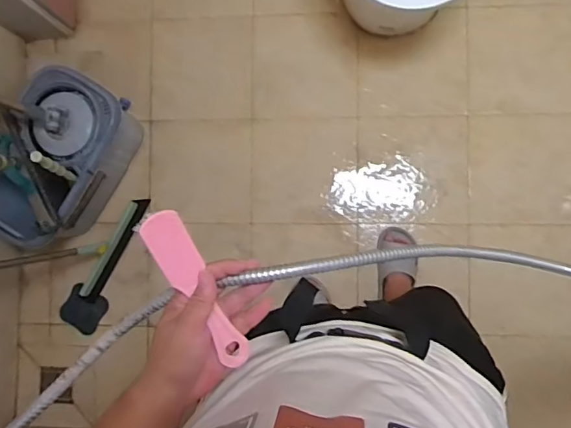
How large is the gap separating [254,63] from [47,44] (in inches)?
23.63

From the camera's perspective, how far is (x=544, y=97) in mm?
1328

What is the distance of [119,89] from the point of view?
141.3 cm

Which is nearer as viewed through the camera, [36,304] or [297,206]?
[297,206]

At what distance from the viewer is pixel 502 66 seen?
1.339m

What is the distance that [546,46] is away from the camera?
133.5 cm

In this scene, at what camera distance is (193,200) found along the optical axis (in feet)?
4.608

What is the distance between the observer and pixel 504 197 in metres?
1.333

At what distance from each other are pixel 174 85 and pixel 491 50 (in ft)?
2.831

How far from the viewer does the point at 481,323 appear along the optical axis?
132.7 cm

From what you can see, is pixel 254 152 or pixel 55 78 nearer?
pixel 55 78

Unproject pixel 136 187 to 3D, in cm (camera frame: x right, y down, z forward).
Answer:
(-42.2, -7.6, 143.4)

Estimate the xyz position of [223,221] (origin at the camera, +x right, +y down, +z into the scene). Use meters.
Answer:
(-0.169, 0.020, 1.385)

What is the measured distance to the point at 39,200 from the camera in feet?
3.879

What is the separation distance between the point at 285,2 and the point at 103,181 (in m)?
0.698

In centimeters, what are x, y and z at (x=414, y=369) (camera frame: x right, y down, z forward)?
(12.3, 14.9, 48.2)

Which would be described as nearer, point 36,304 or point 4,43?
point 4,43

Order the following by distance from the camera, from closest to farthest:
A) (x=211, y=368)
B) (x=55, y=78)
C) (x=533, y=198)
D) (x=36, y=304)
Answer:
1. (x=211, y=368)
2. (x=55, y=78)
3. (x=533, y=198)
4. (x=36, y=304)

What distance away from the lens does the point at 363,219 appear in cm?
136.1

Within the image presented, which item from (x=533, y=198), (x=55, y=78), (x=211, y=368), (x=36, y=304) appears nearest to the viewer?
(x=211, y=368)

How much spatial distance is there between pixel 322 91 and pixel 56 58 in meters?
0.768

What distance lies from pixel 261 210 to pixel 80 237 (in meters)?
0.509

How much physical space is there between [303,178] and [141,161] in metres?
0.459
